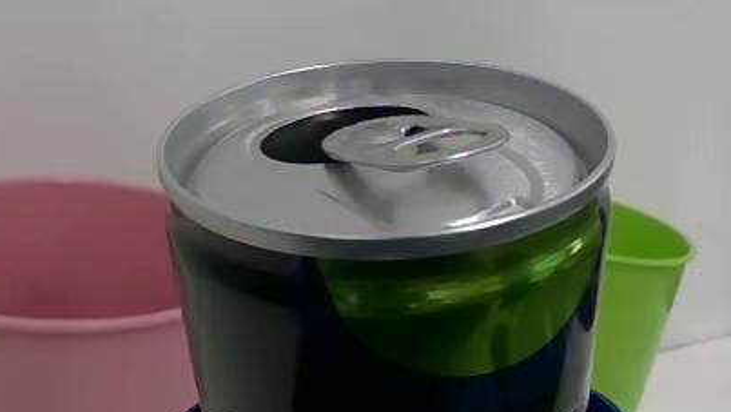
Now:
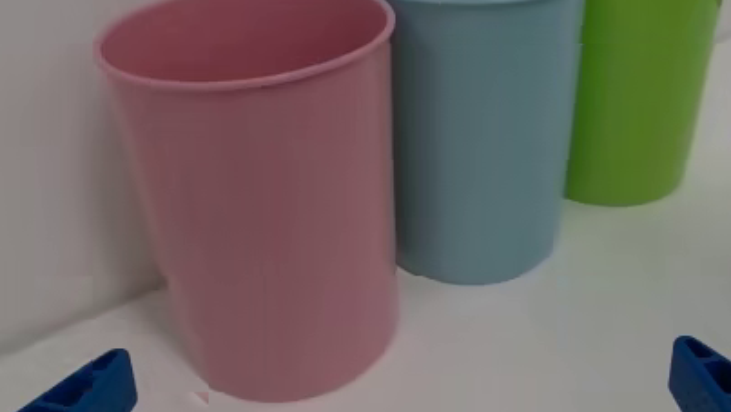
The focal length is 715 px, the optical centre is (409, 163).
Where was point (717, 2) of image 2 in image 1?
[663, 325]
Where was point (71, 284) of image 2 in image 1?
out of view
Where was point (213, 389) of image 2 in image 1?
out of view
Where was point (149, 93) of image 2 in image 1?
out of view
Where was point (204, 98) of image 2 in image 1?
out of view
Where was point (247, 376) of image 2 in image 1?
out of view
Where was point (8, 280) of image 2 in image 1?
out of view
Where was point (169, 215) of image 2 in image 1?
out of view
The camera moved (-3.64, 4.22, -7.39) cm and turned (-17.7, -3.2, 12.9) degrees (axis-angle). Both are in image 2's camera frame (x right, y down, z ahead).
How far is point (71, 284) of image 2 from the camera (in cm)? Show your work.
Same point in image 1: out of view, so can't triangulate
Estimated depth: about 50.8 cm
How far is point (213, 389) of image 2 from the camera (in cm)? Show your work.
Same point in image 1: out of view, so can't triangulate
Estimated depth: about 46.4 cm
